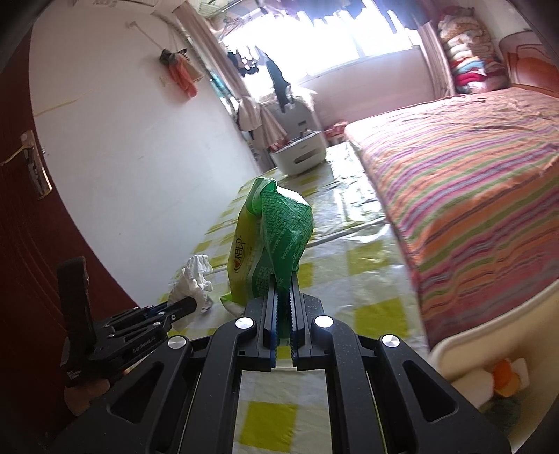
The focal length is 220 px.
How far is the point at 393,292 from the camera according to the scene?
0.217 metres

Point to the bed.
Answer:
[472, 182]

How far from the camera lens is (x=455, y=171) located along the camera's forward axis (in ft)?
1.052

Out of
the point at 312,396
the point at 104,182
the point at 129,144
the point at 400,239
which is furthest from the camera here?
the point at 129,144

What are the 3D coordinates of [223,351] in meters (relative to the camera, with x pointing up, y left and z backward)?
(-0.041, 0.019, -0.062)

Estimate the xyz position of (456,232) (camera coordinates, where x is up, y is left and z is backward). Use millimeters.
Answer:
(-5, -267, -246)

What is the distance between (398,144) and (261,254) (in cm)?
68.2

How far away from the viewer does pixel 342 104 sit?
7.328 ft

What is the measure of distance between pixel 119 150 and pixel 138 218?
29.9 centimetres

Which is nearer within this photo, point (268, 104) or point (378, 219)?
point (378, 219)

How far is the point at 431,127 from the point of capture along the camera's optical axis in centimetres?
59.1

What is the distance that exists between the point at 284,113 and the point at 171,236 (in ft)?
5.312

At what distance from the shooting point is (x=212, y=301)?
1.195 ft

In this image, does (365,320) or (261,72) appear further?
(261,72)

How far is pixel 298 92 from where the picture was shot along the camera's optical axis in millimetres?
1861

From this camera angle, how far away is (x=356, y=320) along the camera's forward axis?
0.211m

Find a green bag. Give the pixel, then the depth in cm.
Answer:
[276,241], 11.9 cm

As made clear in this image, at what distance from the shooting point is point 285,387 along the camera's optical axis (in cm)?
17.7

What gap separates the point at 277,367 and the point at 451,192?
376 mm
